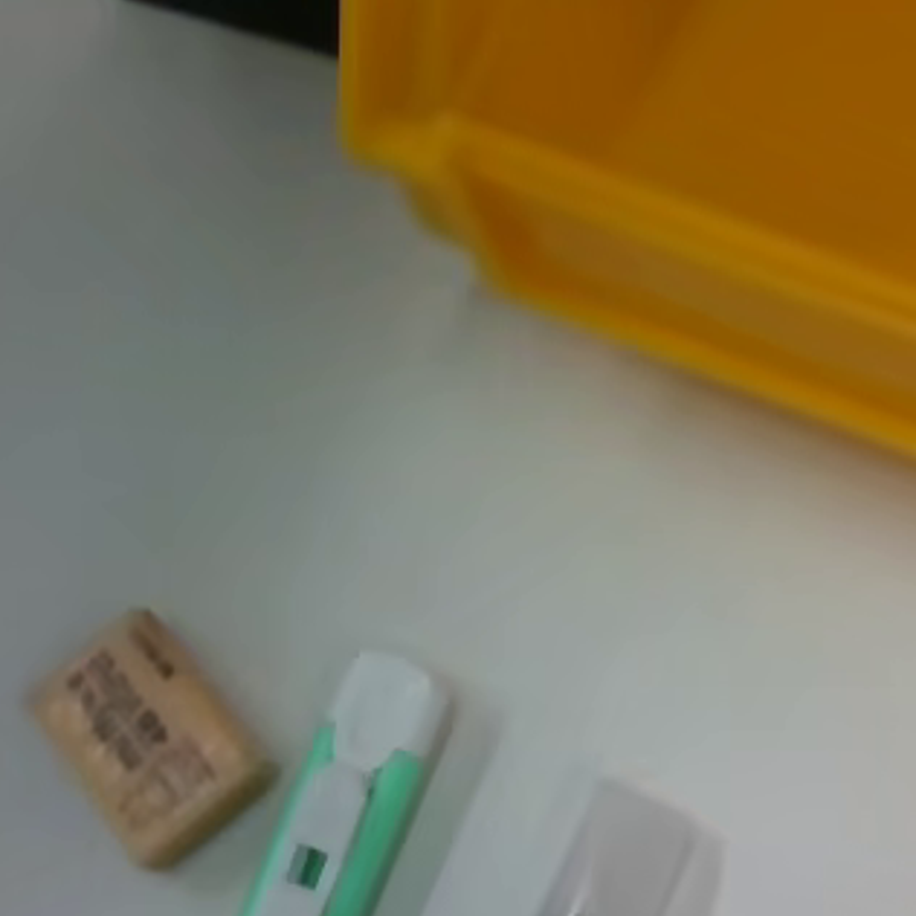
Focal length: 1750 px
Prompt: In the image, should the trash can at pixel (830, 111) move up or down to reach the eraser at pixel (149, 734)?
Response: Down.

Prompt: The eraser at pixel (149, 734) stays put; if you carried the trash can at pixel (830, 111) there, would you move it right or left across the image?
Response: Left.

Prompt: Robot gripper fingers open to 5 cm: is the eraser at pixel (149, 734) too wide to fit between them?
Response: No.

